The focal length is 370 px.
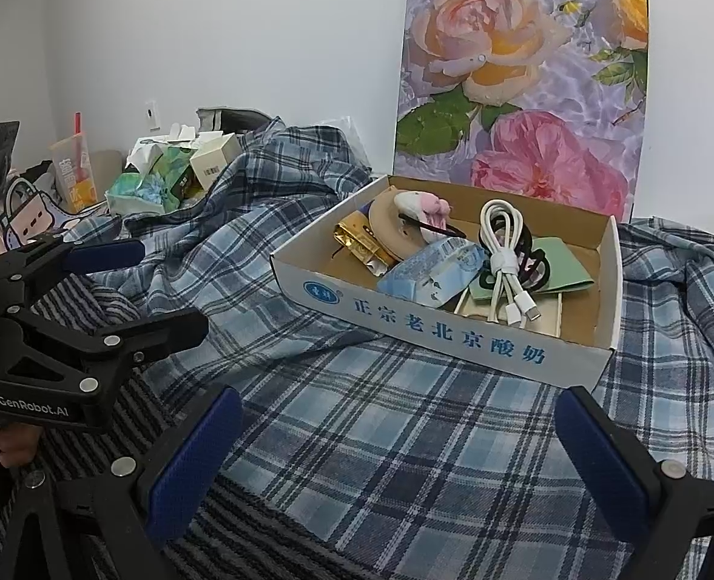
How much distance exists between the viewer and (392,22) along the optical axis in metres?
0.415

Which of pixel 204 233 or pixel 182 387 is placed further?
pixel 204 233

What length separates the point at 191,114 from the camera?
2.564ft

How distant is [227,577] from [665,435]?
0.231 m

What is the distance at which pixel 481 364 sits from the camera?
215mm

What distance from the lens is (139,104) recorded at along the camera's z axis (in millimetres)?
921

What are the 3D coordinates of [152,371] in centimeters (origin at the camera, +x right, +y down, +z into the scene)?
(-15.2, 6.0, 24.2)

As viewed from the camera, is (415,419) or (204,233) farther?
(204,233)

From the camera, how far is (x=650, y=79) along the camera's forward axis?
0.267 m

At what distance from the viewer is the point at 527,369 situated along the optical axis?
0.197 meters

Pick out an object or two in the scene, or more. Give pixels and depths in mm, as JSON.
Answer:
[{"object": "grey striped cloth", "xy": [276, 561], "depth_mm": 122}, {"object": "green card", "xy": [564, 262], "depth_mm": 256}]

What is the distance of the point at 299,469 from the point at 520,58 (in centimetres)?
42.2

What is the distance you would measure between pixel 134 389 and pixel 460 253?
0.235 meters

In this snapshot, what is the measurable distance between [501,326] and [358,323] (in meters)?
0.103

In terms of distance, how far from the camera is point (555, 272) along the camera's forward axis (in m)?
0.250

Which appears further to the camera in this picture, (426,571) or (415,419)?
(415,419)

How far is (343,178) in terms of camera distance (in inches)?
16.66

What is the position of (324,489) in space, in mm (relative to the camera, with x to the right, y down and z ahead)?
(-18, 97, 164)
